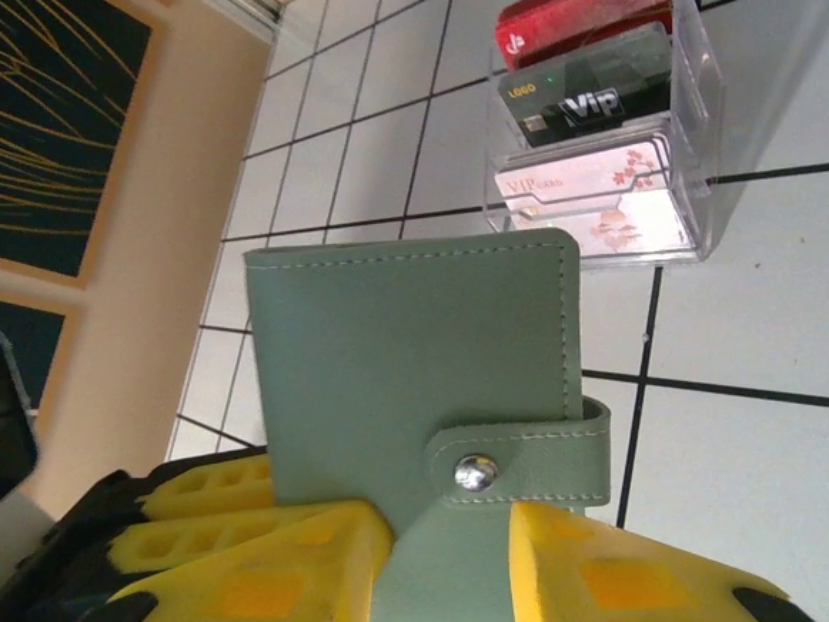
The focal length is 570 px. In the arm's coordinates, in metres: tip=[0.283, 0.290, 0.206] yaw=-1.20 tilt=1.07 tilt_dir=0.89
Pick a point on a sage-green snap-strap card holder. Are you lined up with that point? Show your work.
Sage-green snap-strap card holder: pixel (400, 365)
Going straight down, the gripper lands at: (765, 546)
Error right in the image ≈ -0.019 m
Error up in the image ≈ 0.036 m
Image right, in the arm's axes = (cos(yaw), sin(yaw)) = (cos(-1.20), sin(-1.20)) = (0.362, -0.932)
Image up, in the arm's axes = (-sin(yaw), cos(yaw)) = (0.932, 0.362)
Move = error right × image right + error up × image up = -0.019 × (0.362, -0.932) + 0.036 × (0.932, 0.362) = (0.027, 0.031) m
Goal = tip + move = (0.283, 0.290) + (0.027, 0.031) = (0.310, 0.321) m
Length of the move = √(0.027² + 0.031²) = 0.041 m
Lined up (within 0.02 m)? 0.041 ≥ 0.02, so no
